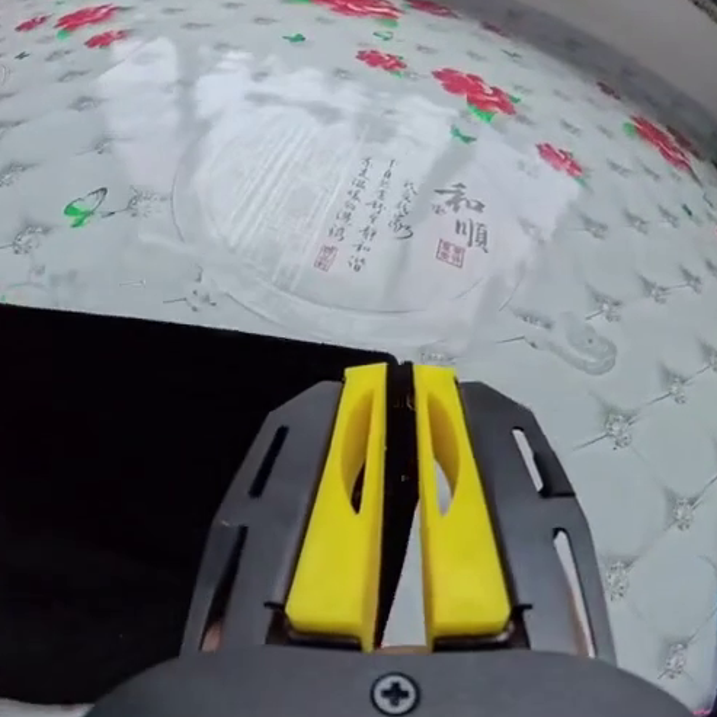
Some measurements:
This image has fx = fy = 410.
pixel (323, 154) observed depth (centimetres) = 45.4
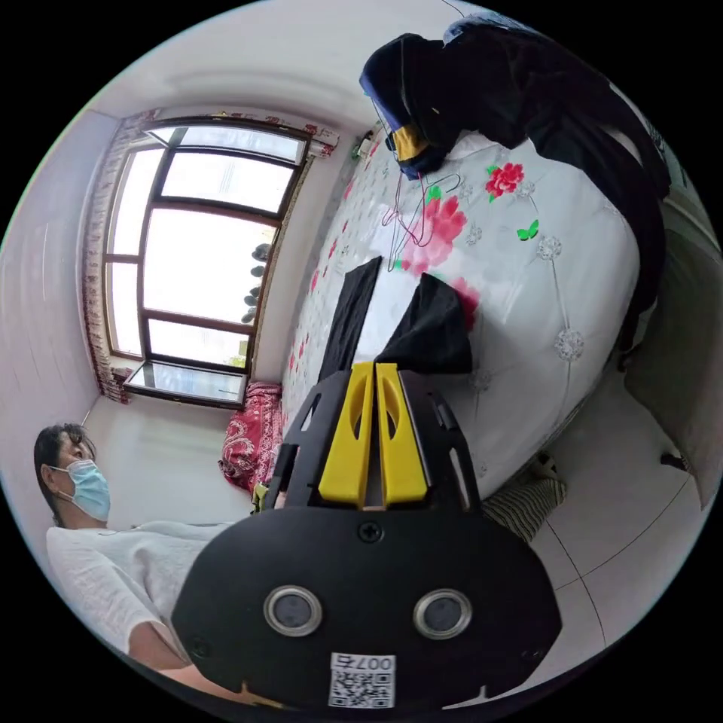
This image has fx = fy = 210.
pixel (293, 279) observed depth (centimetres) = 207.4
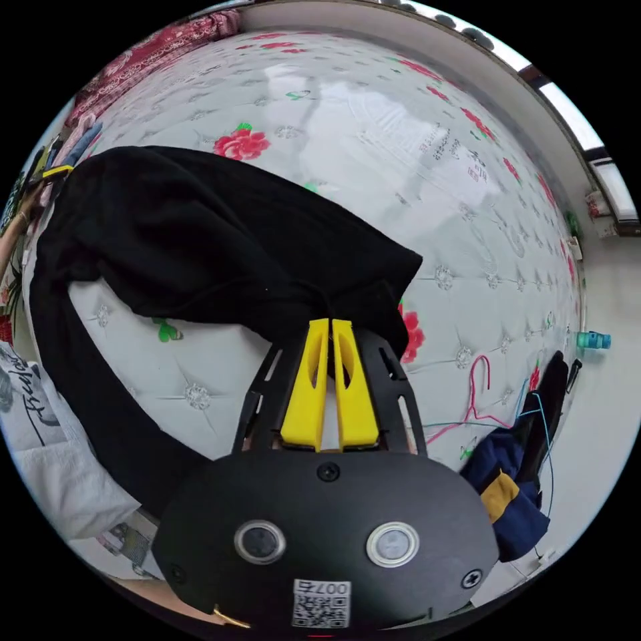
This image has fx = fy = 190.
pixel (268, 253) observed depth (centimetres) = 19.9
